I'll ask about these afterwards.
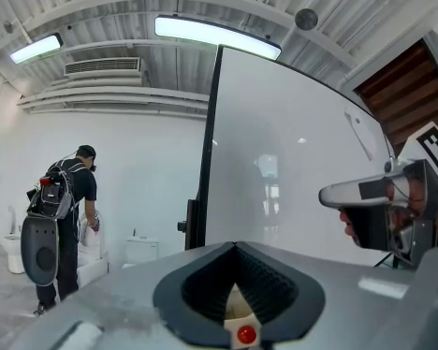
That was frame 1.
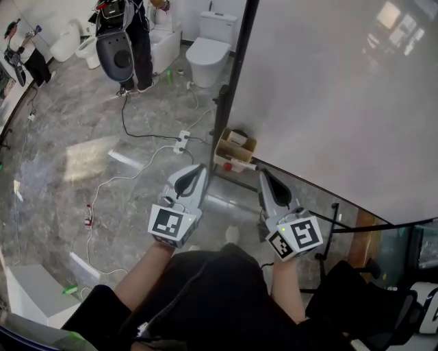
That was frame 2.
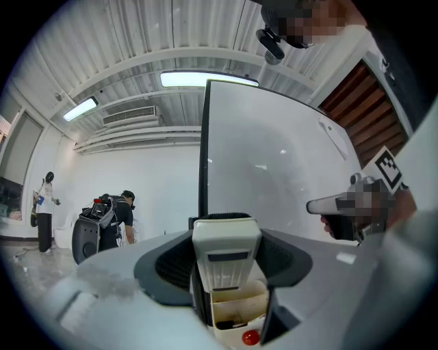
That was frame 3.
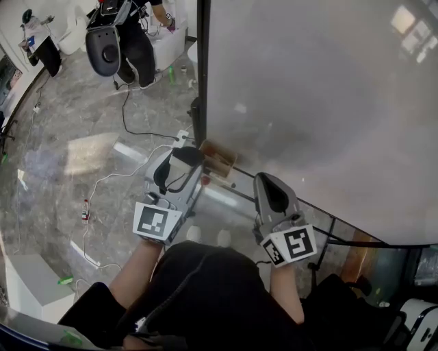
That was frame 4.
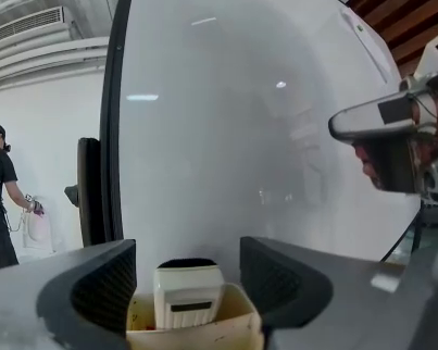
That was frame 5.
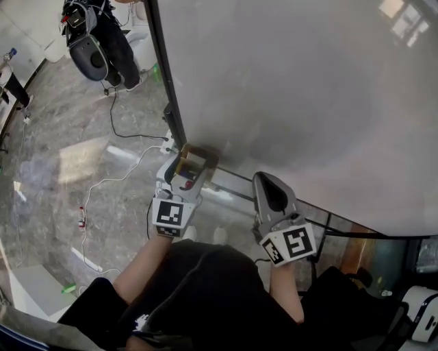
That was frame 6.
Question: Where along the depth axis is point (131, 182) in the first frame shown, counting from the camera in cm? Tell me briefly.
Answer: Roughly 187 cm from the viewpoint.

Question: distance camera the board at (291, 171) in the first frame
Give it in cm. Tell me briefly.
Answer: Looks like 37 cm.

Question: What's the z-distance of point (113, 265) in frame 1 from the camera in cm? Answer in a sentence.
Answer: I'd estimate 155 cm.

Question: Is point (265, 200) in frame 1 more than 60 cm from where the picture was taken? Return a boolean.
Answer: false

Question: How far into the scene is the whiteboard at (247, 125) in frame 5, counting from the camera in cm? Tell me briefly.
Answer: 20 cm or so.

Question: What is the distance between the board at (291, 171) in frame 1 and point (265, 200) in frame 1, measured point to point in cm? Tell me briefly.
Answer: Best guess: 12 cm.

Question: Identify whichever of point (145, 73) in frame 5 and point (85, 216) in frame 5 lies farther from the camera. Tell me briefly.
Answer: Point (145, 73) in frame 5, I'd say.

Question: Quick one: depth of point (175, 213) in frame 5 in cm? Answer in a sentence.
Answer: Its depth is about 17 cm.

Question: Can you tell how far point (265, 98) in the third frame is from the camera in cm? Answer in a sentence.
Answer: The depth is 38 cm.

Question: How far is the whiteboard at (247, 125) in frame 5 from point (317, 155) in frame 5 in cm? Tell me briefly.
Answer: Close to 13 cm.

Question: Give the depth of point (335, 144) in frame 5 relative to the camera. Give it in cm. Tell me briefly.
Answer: Close to 27 cm.

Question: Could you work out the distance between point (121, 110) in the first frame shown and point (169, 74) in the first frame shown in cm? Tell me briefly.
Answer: Close to 101 cm.

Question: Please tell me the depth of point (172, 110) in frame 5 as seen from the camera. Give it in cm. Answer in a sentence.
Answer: I'd say 17 cm.

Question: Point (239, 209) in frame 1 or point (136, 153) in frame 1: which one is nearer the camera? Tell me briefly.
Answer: Should be point (239, 209) in frame 1.

